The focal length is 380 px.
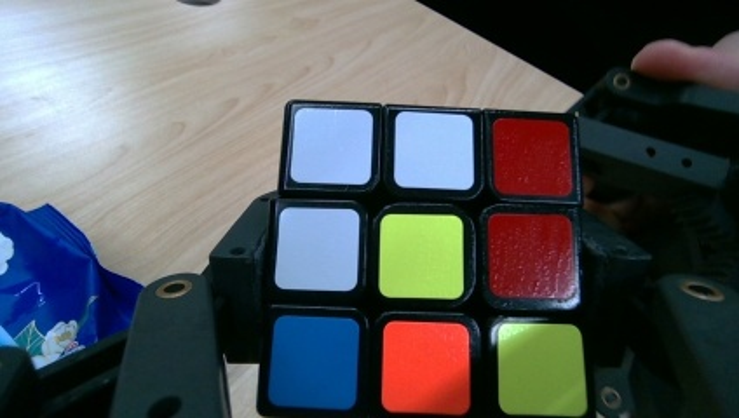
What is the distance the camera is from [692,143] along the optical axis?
4.58 inches

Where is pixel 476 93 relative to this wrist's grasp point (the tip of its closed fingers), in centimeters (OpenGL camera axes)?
(10.4, 12.4, -28.7)

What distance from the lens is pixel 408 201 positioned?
0.257 feet

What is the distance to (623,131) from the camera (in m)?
0.112

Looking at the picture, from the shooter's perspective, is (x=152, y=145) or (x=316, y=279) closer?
(x=316, y=279)

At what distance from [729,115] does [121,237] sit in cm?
26.8

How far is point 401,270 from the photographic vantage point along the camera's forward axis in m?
0.076

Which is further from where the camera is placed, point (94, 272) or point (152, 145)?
point (152, 145)

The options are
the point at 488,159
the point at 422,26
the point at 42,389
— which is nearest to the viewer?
the point at 42,389

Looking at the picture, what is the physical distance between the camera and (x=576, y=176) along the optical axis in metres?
0.078

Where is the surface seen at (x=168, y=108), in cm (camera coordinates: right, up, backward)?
(-15.2, 7.6, -28.5)

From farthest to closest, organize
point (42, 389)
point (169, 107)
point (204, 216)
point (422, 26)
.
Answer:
point (422, 26) > point (169, 107) > point (204, 216) > point (42, 389)

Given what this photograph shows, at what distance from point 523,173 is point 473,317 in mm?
31

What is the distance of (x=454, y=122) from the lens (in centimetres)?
8.0

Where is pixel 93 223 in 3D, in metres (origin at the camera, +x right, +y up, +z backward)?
(-0.158, -0.008, -0.214)

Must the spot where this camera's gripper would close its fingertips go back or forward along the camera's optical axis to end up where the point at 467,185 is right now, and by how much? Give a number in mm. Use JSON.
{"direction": "back", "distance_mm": 34}

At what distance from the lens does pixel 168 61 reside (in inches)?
12.61

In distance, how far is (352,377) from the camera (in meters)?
0.073

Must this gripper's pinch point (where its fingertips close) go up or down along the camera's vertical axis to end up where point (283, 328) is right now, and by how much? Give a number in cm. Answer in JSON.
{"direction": "down", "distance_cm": 2.2}

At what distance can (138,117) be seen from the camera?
27.3 cm

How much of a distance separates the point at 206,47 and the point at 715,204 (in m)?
0.373

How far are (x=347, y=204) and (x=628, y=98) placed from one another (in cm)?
10.0

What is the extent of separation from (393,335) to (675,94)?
113 mm

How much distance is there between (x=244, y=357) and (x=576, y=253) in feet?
0.227

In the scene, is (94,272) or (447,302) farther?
(94,272)

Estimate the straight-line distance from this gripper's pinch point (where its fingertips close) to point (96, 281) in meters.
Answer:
0.126

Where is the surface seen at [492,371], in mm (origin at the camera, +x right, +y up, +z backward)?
(23, -30, -70)
